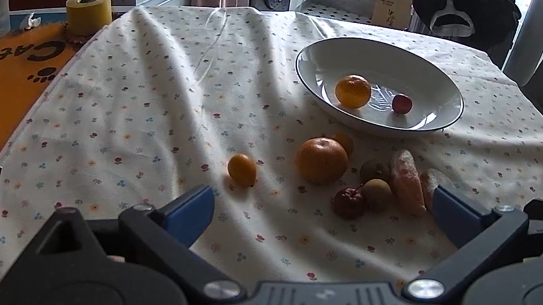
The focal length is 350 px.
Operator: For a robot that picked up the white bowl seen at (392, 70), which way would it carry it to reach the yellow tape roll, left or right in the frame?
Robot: left
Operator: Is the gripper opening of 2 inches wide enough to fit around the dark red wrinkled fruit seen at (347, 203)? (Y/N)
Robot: Y.
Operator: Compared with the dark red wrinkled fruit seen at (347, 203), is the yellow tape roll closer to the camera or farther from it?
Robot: farther
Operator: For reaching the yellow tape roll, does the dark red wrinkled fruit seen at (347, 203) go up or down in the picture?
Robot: up
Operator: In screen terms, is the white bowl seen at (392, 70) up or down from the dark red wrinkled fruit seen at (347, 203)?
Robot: up
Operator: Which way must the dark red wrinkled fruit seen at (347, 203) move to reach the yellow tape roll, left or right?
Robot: left
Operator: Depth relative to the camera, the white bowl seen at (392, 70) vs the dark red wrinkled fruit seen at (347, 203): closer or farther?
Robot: farther
